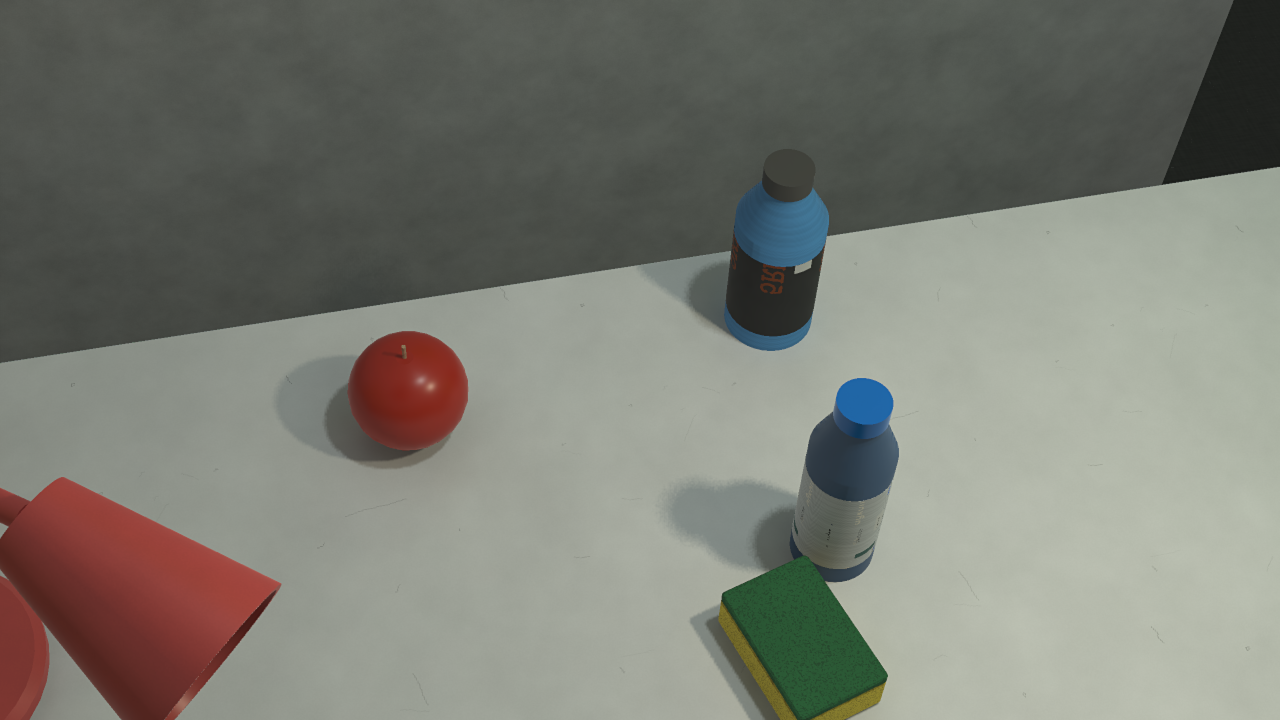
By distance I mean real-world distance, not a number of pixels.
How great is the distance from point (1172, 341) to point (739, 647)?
366 millimetres

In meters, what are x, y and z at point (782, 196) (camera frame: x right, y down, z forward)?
(0.082, -0.094, 1.048)

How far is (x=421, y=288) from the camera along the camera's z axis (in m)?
1.702

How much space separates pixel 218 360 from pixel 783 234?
358 mm

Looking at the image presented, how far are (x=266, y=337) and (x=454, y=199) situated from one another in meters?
0.503

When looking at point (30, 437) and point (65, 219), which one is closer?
point (30, 437)

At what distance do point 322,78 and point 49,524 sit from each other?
850 mm

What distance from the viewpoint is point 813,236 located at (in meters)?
1.068

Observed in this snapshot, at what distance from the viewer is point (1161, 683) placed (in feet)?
3.317

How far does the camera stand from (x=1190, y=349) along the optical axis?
1.155 m

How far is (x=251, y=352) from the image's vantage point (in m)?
1.127

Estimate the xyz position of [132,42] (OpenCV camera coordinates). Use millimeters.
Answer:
(-390, -244, 1393)

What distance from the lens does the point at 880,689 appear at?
981 millimetres

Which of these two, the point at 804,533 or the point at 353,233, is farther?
the point at 353,233

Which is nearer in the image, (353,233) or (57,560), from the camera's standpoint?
(57,560)

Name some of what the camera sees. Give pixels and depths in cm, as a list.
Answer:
- sponge (801,644): 98.3 cm

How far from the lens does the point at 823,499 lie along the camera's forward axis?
0.982 meters

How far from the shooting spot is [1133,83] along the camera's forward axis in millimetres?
1702
